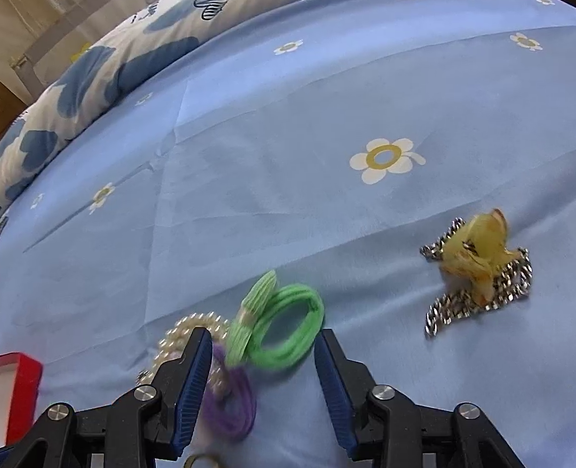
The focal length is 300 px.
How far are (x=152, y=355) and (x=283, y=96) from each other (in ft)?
0.894

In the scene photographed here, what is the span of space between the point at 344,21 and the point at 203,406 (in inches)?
21.34

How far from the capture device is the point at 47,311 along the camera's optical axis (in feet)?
0.800

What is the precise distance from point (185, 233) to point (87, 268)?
0.130 meters

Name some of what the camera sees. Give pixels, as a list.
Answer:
- purple hair tie (236,404)
- red box (3,382)
- green hair tie (288,325)
- pearl bracelet (179,335)
- silver chain (474,293)

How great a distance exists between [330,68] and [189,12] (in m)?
0.474

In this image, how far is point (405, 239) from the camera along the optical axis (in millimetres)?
155

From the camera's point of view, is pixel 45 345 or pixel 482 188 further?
pixel 45 345

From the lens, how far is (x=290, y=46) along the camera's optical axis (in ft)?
1.308

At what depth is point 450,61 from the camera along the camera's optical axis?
0.245 metres

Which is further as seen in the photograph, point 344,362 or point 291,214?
point 291,214

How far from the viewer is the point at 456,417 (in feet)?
0.209

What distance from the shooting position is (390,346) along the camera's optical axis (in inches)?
4.93

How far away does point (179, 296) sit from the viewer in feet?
0.607

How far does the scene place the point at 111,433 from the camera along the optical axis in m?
0.052

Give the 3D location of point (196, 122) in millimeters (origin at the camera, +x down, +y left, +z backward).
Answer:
(-138, 108, -339)

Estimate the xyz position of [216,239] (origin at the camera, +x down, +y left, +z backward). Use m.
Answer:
(0.004, 0.049, -0.205)

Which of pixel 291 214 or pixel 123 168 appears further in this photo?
pixel 123 168
